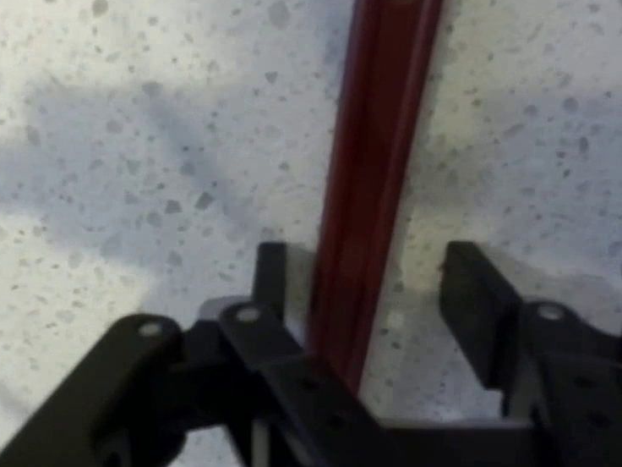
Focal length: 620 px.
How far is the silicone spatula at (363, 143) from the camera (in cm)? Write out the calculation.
True size ~ 1.9 cm
Edge pixels: (334, 138), (410, 152)
Size in the image = sqrt((410 - 334)**2 + (152 - 138)**2) = 77 px
Depth = focal length * true size / size in the image = 620 * 1.9 / 77 = 15.3 cm
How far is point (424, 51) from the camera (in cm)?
14.3
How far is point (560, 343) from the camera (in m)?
0.115
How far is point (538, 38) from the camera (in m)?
0.147
